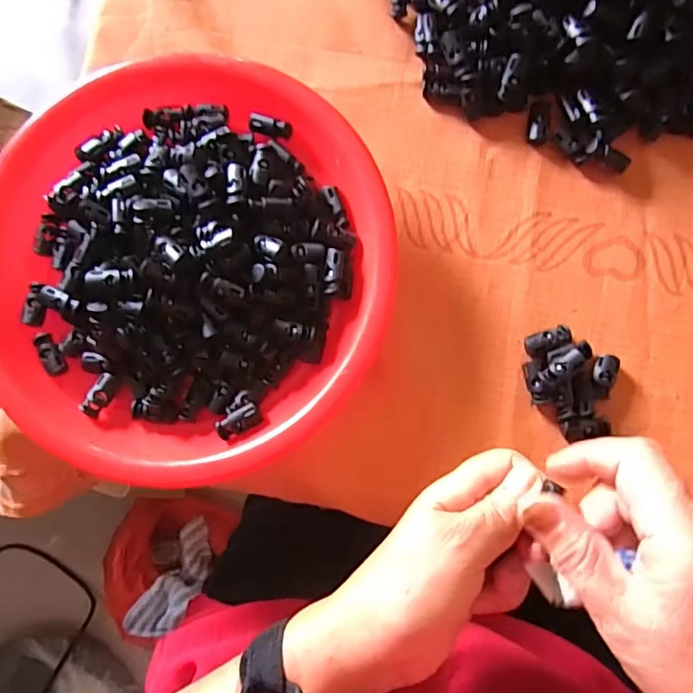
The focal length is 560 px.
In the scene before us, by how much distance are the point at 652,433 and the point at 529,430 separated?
0.235 feet

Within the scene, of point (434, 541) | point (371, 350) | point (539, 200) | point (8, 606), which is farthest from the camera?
point (8, 606)

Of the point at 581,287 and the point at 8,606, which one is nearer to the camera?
the point at 581,287

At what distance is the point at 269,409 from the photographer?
33.3 centimetres

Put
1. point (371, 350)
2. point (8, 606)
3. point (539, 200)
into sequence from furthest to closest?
point (8, 606) > point (539, 200) > point (371, 350)

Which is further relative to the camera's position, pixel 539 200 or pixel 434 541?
pixel 539 200

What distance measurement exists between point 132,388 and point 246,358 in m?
0.075

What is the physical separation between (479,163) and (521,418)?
6.59 inches

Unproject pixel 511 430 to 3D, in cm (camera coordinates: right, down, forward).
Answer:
(10.1, 5.1, 33.9)

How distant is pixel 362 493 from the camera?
35.2 centimetres

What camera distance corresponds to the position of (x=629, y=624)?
224 mm

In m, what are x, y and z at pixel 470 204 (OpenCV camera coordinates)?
(0.081, -0.092, 0.363)

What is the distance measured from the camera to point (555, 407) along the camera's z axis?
0.336m

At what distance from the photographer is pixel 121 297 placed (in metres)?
0.318

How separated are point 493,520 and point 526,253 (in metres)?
0.175

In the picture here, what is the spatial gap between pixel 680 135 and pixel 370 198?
20.3cm

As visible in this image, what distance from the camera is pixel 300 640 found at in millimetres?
258

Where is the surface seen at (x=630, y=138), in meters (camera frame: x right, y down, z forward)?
(0.181, -0.132, 0.354)

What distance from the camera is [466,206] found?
0.363 metres

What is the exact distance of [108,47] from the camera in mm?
392

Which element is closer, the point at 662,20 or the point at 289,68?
the point at 662,20

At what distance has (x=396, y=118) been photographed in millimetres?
372

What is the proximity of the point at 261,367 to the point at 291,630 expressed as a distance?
0.143 meters
